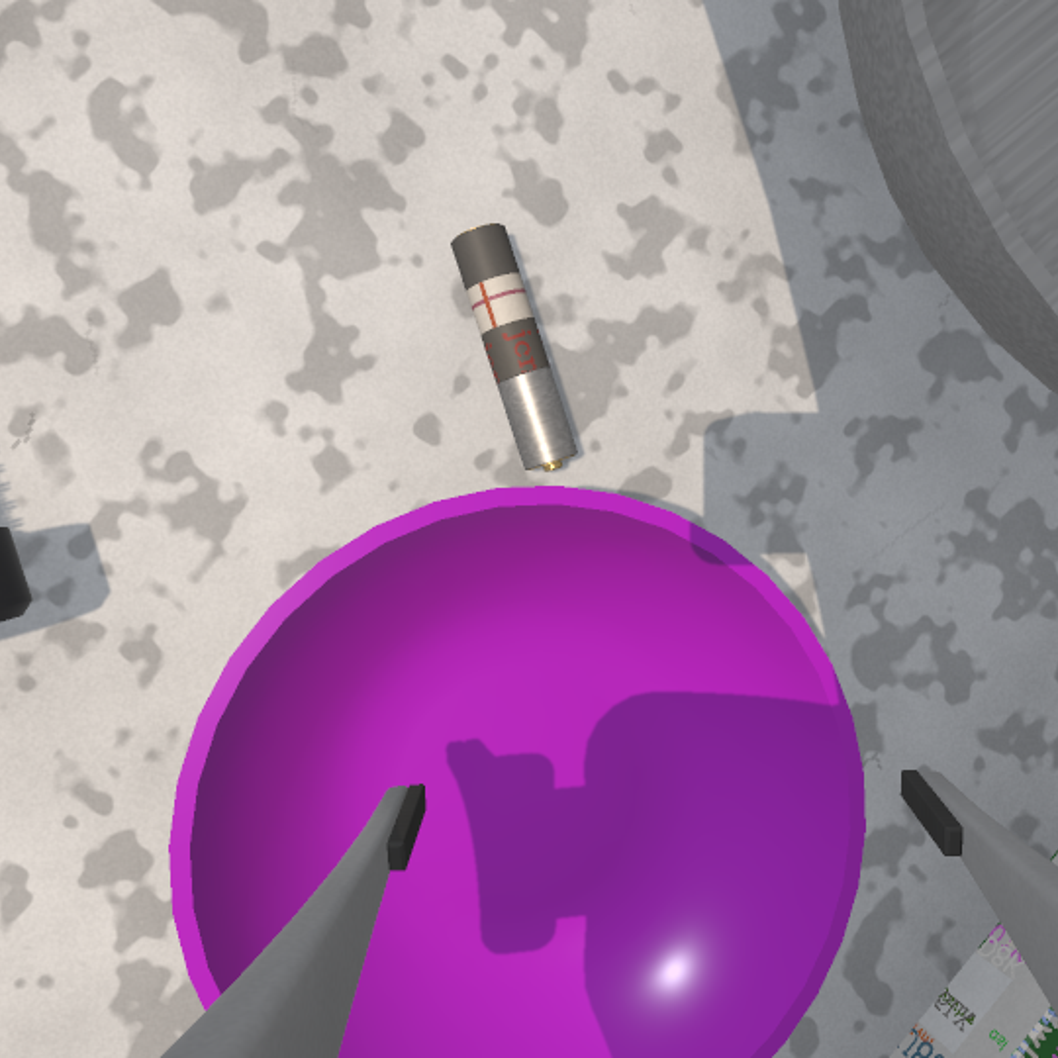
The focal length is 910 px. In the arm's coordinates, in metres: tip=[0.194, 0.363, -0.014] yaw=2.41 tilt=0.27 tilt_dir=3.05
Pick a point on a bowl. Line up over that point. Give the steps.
Bowl: pixel (555, 774)
Where the gripper would land: (603, 732)
Offset right in the image ≈ -0.010 m
Offset up in the image ≈ -0.007 m
Image right, in the arm's axes = (cos(yaw), sin(yaw)) = (cos(2.41), sin(2.41)) = (-0.744, 0.668)
Image up, in the arm's axes = (-sin(yaw), cos(yaw)) = (-0.668, -0.744)
Move = offset right × image right + offset up × image up = -0.010 × (-0.744, 0.668) + (-0.007) × (-0.668, -0.744) = (0.012, -0.001) m
Goal = tip + move = (0.194, 0.363) + (0.012, -0.001) = (0.206, 0.362) m
Length of the move = √(0.012² + (-0.001)²) = 0.012 m
Lined up already (within 0.02 m)? 0.012 < 0.02, so yes
